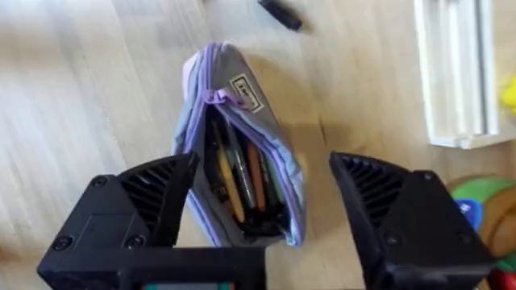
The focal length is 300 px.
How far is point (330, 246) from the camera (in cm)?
36.4
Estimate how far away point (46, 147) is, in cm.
33.0
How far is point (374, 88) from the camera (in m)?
0.354
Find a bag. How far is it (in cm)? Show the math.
Location: (256, 225)
Opposite edges: (184, 65), (271, 242)
Apparent size = √((271 − 184)² + (242 − 65)²) = 197 px
Actual size ≈ 21.5 cm
Distance = focal length × actual size / apparent size = 300 × 21.5 / 197 = 32.7 cm
